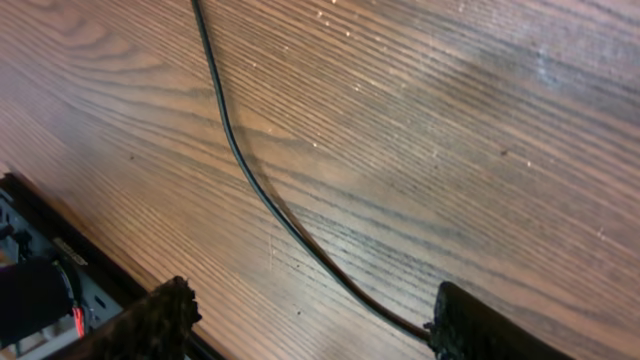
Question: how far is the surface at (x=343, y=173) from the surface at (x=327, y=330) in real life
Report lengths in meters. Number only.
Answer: 0.112

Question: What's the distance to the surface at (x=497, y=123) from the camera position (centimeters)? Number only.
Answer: 15.6

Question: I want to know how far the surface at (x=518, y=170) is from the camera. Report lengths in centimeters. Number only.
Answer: 15.6

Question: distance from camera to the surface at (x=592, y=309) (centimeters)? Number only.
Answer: 15.4

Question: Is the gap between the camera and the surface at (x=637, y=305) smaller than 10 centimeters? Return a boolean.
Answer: false

